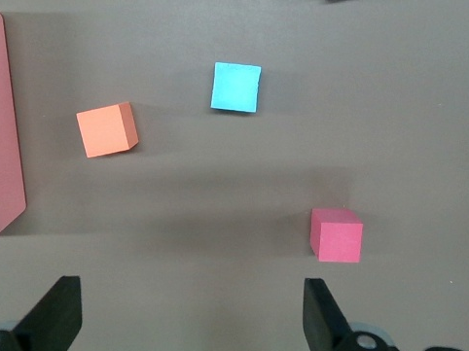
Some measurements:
Compute the depth of the sky-blue foam cube at (235, 82) in camera coordinates. Reply in plain English.
Looking through the camera, the sky-blue foam cube at (235, 82) is about 19.5 in away.
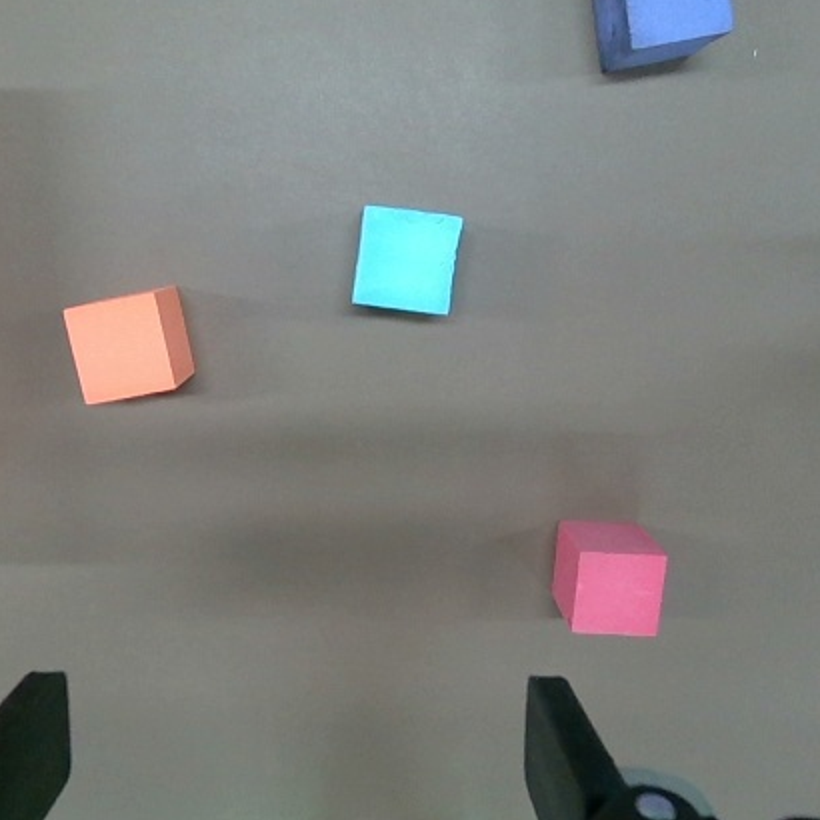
Compute the depth of the sky-blue foam cube at (409, 247) in camera coordinates. Reply in plain English.
Looking through the camera, the sky-blue foam cube at (409, 247) is about 18.6 in away.
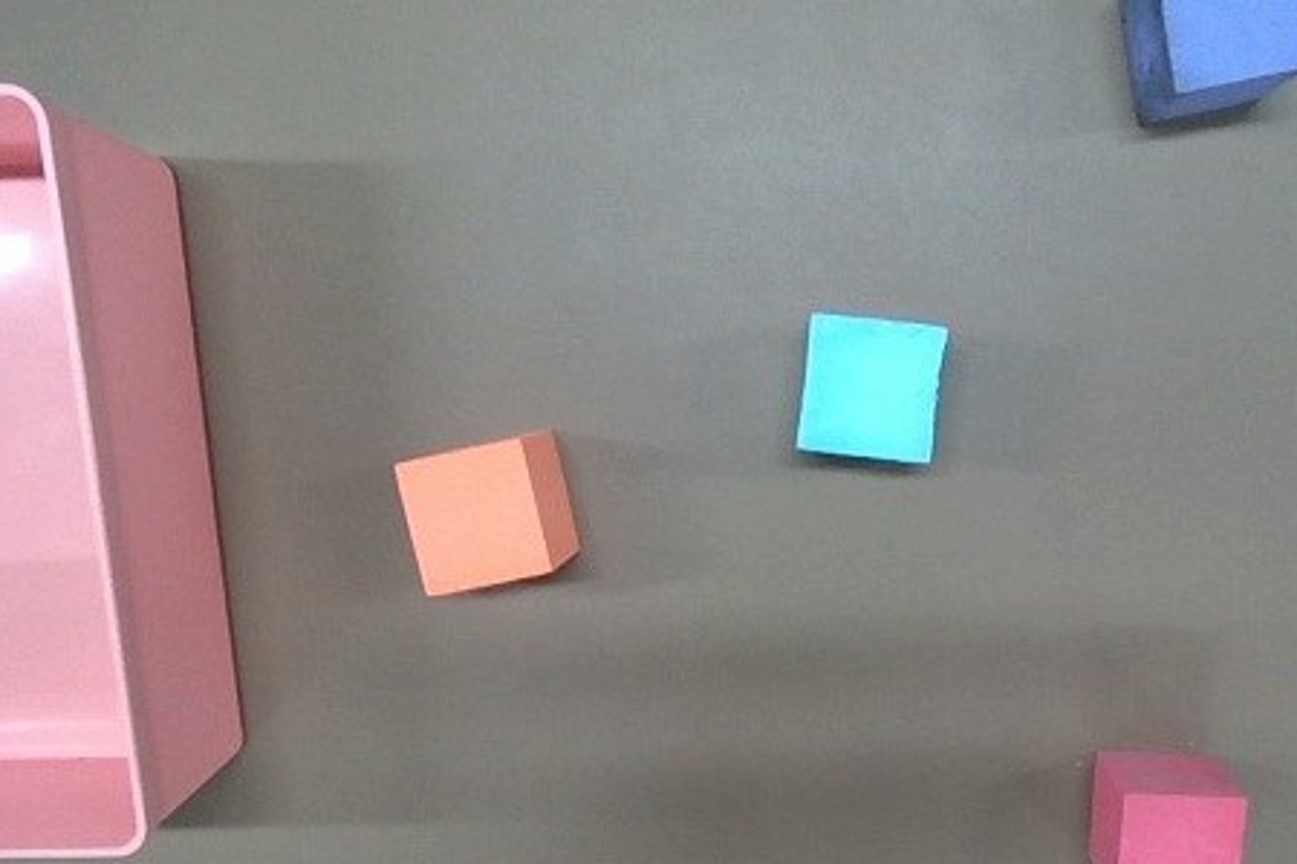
Compute the depth of the sky-blue foam cube at (870, 368) in camera coordinates. Reply in plain English.
Looking through the camera, the sky-blue foam cube at (870, 368) is about 19.4 in away.
